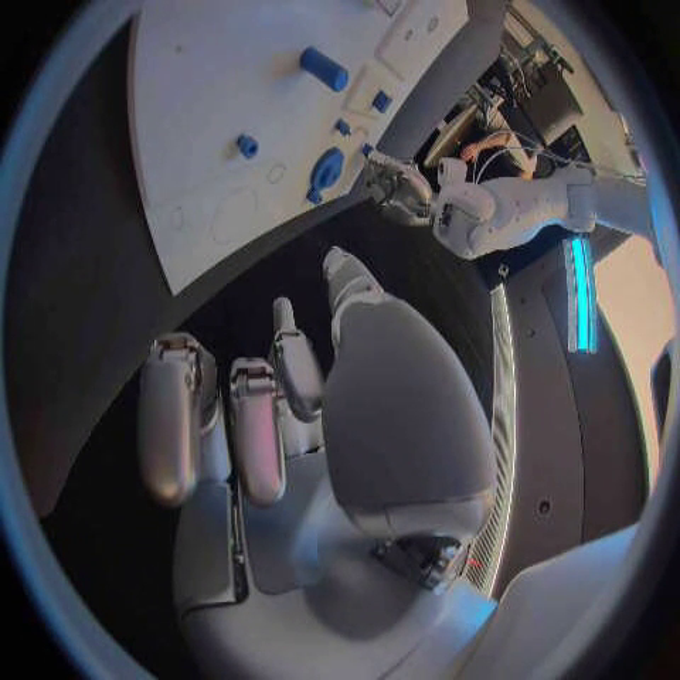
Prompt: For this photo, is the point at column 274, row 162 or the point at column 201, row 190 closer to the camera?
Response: point at column 201, row 190

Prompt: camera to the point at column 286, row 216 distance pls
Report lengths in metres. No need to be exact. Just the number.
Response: 0.27

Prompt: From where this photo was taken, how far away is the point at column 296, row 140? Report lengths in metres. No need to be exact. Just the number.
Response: 0.16

